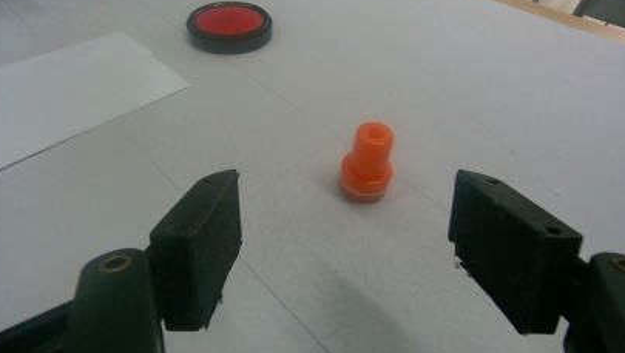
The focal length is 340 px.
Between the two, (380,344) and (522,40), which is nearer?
(380,344)

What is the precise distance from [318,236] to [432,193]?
68 mm

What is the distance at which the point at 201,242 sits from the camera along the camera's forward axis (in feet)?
0.235

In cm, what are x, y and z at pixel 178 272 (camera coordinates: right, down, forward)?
(-2.7, 2.0, 6.9)

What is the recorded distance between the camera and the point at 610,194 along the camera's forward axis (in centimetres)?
18.6

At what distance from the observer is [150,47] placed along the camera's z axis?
263mm

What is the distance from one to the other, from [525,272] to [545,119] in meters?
0.203

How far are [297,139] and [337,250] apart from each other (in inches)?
3.00

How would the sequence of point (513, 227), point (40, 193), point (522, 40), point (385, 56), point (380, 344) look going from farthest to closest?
point (522, 40) → point (385, 56) → point (40, 193) → point (380, 344) → point (513, 227)

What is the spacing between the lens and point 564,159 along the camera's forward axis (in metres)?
0.203

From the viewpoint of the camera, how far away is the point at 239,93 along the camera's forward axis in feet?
0.750

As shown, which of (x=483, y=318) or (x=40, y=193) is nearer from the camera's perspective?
(x=483, y=318)

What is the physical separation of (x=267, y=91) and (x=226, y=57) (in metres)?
0.055

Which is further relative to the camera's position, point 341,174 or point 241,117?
point 241,117

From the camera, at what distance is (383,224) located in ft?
0.540

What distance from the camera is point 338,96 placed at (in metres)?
0.231

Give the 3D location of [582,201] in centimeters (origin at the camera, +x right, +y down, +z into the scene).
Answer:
(14.9, 1.4, 18.2)

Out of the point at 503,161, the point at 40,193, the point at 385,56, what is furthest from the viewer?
the point at 385,56

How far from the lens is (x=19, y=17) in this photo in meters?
0.283

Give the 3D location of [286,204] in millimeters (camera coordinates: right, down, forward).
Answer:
(-13, 14, 170)

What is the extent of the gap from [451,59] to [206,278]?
10.58 inches

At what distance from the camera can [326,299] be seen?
139mm

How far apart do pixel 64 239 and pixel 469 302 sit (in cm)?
18.1
